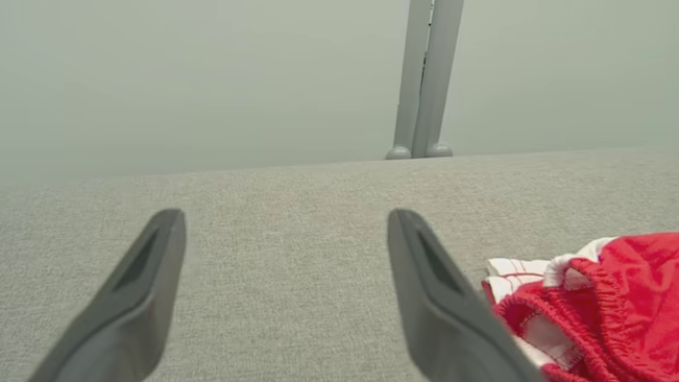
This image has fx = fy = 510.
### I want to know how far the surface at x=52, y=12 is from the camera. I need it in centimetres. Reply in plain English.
The surface at x=52, y=12 lies at roughly 59.0cm from the camera.

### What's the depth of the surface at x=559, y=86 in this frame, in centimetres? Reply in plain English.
Seen from the camera, the surface at x=559, y=86 lies at a depth of 81.0cm.

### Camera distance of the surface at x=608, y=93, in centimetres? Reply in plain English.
The camera sees the surface at x=608, y=93 at a depth of 83.2cm.

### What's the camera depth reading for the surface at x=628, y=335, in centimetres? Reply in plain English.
The z-distance from the camera to the surface at x=628, y=335 is 25.0cm.

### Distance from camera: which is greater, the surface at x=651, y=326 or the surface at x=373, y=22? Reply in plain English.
Ranking the surface at x=651, y=326 and the surface at x=373, y=22 by depth, the farther comes out as the surface at x=373, y=22.

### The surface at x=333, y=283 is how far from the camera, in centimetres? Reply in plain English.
Seen from the camera, the surface at x=333, y=283 lies at a depth of 30.7cm.

